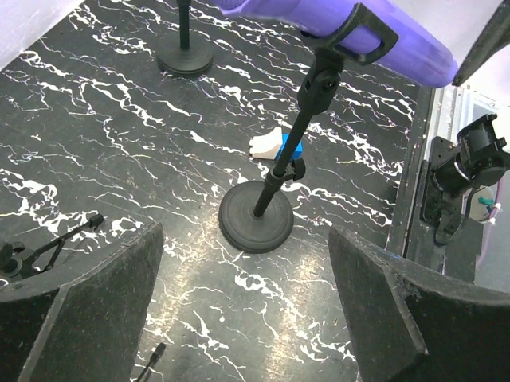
Operator: How far do the fingertips need to slide left or right to match up with the microphone at (418,57)?
Robot: 114 mm right
Operator: For this image, determine the depth of the microphone at (418,57).
Robot: 205 mm
